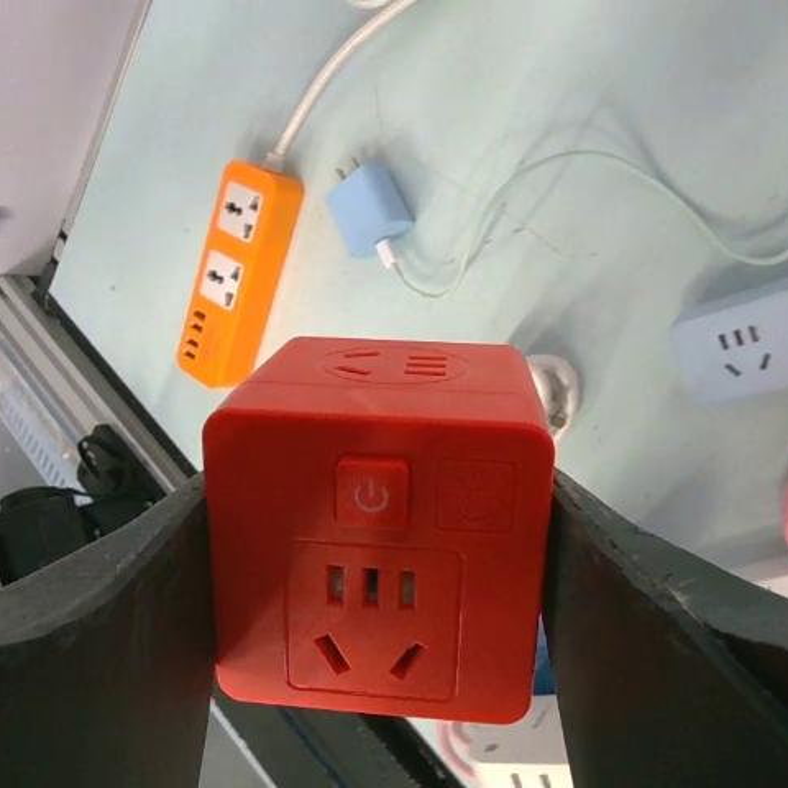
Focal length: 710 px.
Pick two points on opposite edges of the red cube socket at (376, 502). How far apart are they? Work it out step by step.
Actual size ≈ 7.3 cm
Edges: (368, 712), (383, 343)
Apparent size = √((383 - 368)² + (712 - 343)²) = 369 px
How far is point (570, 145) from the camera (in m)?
0.382
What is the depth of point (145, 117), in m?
0.570
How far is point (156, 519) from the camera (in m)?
0.109
